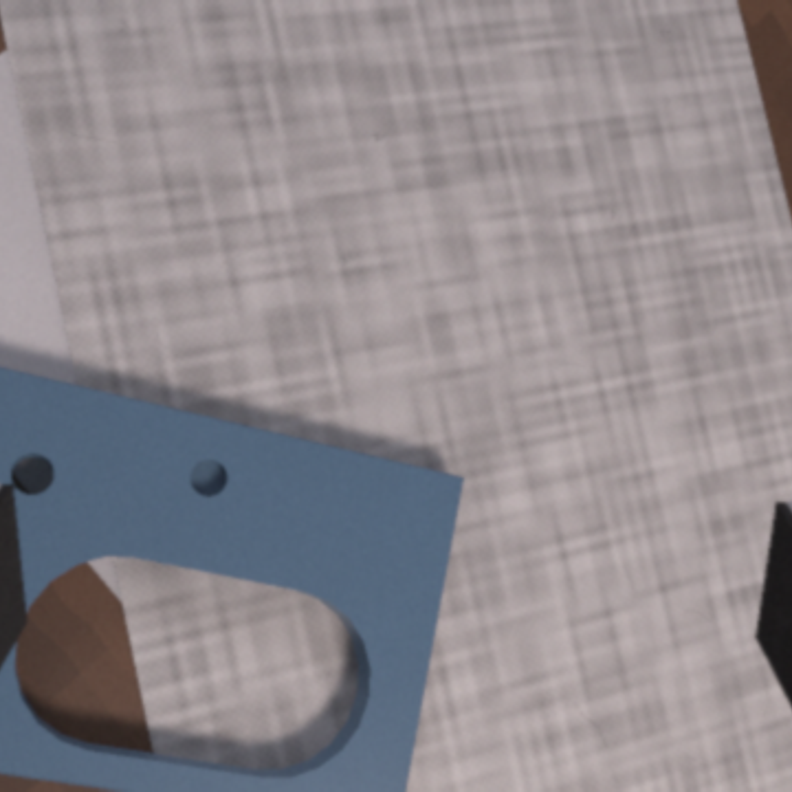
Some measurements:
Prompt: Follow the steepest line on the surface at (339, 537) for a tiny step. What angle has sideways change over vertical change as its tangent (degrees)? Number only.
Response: 90

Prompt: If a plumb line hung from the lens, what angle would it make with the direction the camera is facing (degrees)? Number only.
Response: 19

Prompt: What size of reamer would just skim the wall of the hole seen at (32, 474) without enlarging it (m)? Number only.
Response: 0.01

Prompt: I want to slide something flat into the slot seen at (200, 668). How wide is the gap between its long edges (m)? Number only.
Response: 0.04

